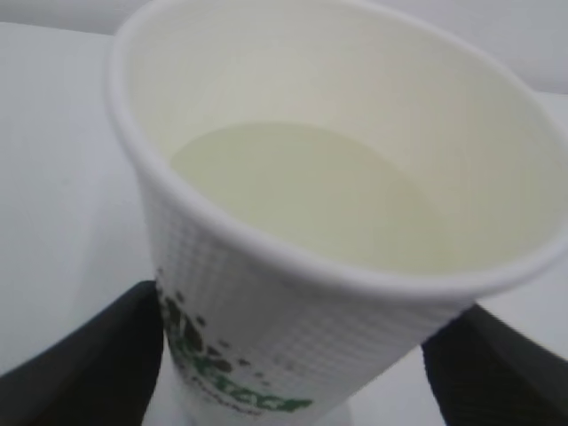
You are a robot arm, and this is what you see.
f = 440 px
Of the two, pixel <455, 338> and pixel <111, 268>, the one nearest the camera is pixel <455, 338>.
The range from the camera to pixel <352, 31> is 4.5 inches.
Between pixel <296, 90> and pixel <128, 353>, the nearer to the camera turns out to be pixel <128, 353>.
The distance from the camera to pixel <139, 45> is 3.6 inches.
